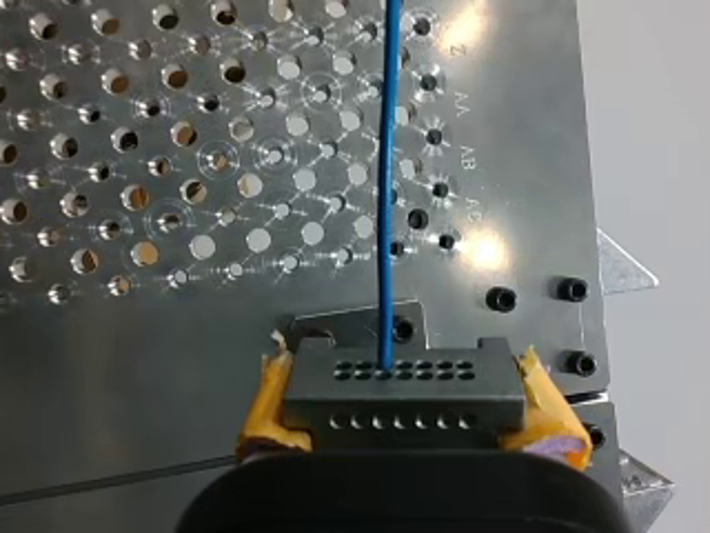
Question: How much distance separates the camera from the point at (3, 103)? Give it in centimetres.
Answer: 23.5 cm

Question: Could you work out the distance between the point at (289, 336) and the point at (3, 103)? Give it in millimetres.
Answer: 125 mm

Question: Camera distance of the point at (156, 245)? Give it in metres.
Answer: 0.243 m

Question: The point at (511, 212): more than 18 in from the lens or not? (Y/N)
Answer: N

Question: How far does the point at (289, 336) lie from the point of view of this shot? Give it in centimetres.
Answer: 25.0 cm

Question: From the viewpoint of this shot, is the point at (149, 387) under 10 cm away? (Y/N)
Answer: N

